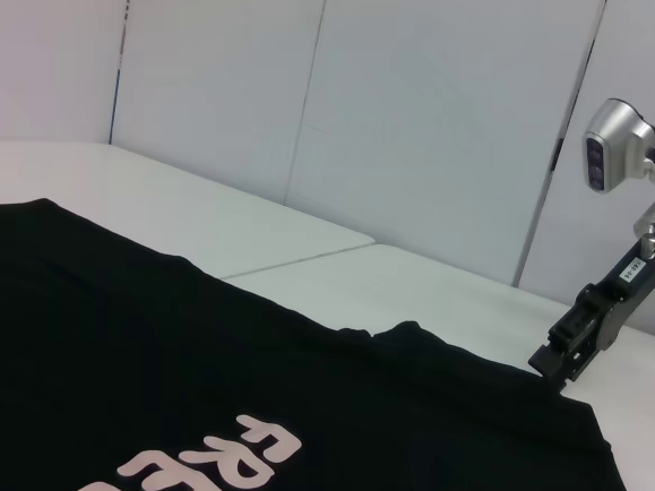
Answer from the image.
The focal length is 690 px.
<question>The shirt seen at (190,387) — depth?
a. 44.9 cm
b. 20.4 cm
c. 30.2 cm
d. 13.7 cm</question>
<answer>a</answer>
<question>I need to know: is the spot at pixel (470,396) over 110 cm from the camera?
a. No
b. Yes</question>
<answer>a</answer>
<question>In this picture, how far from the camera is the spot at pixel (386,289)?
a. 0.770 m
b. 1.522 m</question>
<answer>a</answer>
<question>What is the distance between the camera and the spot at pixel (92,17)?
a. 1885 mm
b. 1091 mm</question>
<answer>b</answer>
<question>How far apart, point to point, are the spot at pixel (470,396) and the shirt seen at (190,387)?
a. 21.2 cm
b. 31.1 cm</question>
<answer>a</answer>
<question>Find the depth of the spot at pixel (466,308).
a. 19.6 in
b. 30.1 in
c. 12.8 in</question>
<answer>b</answer>
